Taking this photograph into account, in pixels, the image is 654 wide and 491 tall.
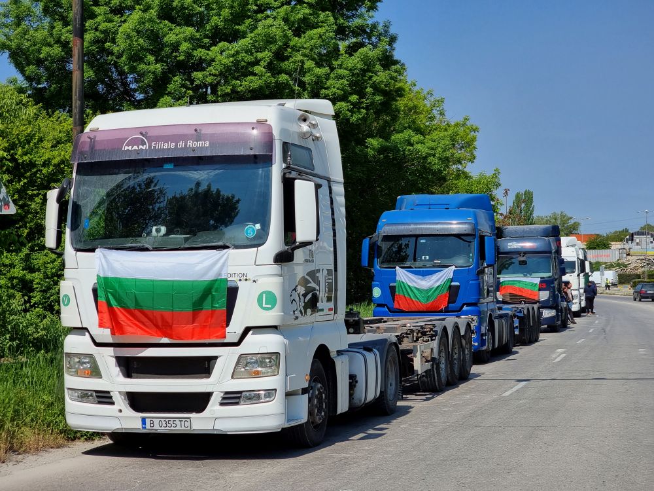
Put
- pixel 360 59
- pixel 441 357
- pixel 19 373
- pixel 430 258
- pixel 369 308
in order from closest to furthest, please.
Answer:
pixel 19 373, pixel 441 357, pixel 430 258, pixel 369 308, pixel 360 59

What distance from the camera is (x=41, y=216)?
58.4 ft

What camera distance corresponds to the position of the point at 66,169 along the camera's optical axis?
17938 mm

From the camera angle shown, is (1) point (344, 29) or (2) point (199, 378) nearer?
(2) point (199, 378)

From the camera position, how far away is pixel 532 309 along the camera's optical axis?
24.8 m

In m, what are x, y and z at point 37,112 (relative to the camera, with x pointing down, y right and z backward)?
(-4.11, -8.99, -26.05)

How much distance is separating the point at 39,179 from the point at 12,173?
0.55 meters

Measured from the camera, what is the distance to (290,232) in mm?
7961

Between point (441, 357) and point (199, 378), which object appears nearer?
point (199, 378)

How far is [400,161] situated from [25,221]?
57.7 ft

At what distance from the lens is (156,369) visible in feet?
25.5

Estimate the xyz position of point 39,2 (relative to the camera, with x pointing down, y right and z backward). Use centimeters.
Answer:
(-877, -1040, -3036)

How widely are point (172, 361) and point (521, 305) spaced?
58.3 feet

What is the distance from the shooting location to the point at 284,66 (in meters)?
27.6

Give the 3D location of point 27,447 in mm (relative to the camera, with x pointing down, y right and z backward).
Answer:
(2016, -2990, -8383)

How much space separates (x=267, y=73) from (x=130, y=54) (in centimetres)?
478

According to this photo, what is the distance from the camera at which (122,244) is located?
7930 mm

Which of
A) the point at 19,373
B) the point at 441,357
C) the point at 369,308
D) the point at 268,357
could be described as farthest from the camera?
the point at 369,308

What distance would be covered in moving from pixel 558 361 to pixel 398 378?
7.97m

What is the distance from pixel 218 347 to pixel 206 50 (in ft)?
71.7

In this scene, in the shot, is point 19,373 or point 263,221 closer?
point 263,221

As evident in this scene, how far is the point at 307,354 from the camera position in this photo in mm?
8227

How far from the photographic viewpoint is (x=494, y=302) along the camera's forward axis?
60.1 feet
